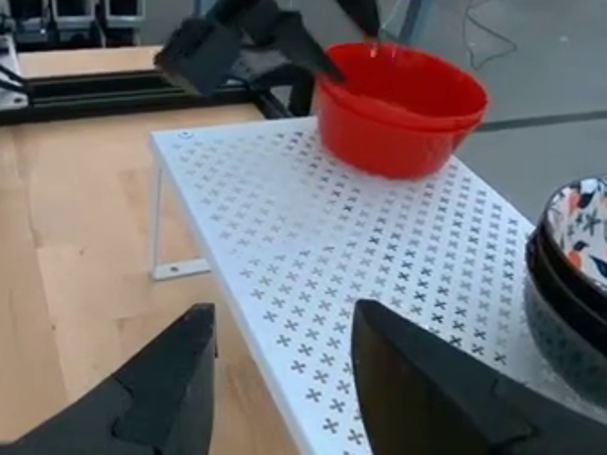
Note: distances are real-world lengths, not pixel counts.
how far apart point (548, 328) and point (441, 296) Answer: 75 millimeters
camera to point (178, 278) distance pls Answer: 487 millimeters
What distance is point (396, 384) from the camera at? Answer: 86 millimeters
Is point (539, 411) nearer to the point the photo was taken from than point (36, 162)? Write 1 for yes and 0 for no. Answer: 1
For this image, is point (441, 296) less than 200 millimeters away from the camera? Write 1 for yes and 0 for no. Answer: 0
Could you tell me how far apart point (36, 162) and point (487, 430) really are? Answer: 593 millimeters
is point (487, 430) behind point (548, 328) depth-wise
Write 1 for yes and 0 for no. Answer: 0
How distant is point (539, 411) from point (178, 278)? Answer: 440 millimeters
